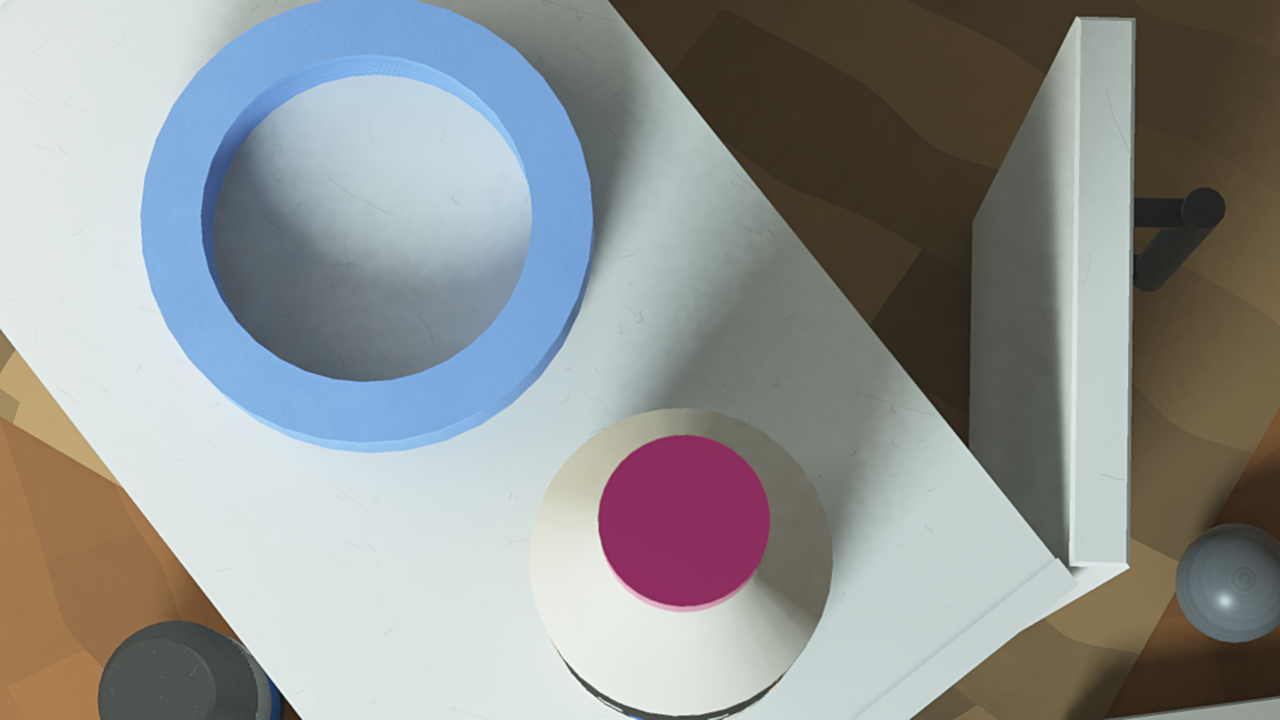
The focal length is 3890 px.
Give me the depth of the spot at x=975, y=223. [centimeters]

121.6

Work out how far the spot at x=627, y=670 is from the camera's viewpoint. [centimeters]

75.1

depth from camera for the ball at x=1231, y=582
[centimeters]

118.1

